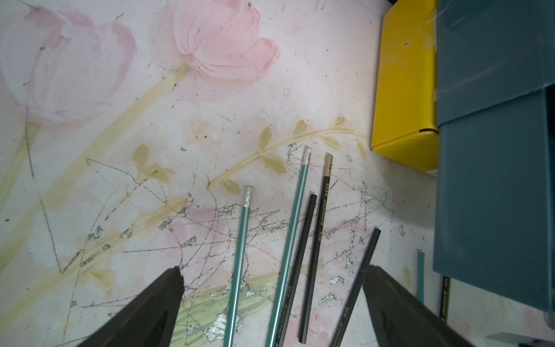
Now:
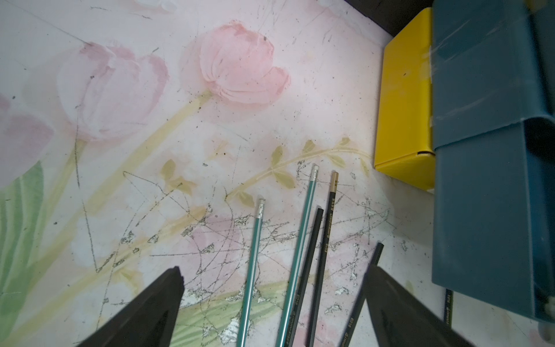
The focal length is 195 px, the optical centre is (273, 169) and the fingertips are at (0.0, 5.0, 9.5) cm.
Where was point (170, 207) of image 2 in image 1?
[144, 198]
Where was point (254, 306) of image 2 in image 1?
[242, 300]
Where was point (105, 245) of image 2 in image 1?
[69, 243]
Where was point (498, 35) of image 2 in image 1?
out of view
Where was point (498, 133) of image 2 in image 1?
[513, 104]
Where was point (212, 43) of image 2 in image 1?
[187, 9]
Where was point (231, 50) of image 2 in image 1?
[211, 18]
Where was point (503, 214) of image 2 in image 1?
[516, 196]
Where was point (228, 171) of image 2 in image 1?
[210, 156]
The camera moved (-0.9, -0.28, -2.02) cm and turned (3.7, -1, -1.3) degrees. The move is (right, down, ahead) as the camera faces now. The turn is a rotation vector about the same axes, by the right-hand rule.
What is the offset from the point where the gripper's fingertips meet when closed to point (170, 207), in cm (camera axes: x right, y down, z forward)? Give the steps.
Same point in image 1: (144, 198)
Lens distortion: small
Without the rotation = (144, 198) rotated by (-3.7, 1, 1.3) degrees = (147, 208)
Shift in x = 147 - 170 = -23 px
Pixels from centre = 147 - 273 = -126 px
Depth = (focal length * move right - pixels from centre * move ahead) / shift = (195 * (-0.9) - (-126) * (-2.02)) / (-23) = (-175.5 - 254.52) / (-23) = -430.02 / (-23) = 18.7 cm
Right of the camera ≈ -9.9 cm
Down from the camera ≈ 3.4 cm
Offset = (right, down, depth) - fingertips = (-9.9, 3.4, 18.7) - (0.0, 5.0, 9.5) = (-9.9, -1.6, 9.2) cm
Is that point where the fingertips would close? no
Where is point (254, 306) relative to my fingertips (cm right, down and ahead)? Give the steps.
Same point in image 1: (242, 300)
Lens distortion: small
Without the rotation = (242, 300) rotated by (-3.7, 1, 1.3) degrees = (241, 318)
Shift in x = 241 - 254 = -13 px
Pixels from centre = 241 - 273 = -32 px
Depth = (focal length * move right - pixels from centre * move ahead) / shift = (195 * (-0.9) - (-32) * (-2.02)) / (-13) = (-175.5 - 64.64) / (-13) = -240.14 / (-13) = 18.5 cm
Right of the camera ≈ -1.8 cm
Down from the camera ≈ 12.2 cm
Offset = (right, down, depth) - fingertips = (-1.8, 12.2, 18.5) - (0.0, 5.0, 9.5) = (-1.8, 7.2, 9.0) cm
Is that point where the fingertips would close? no
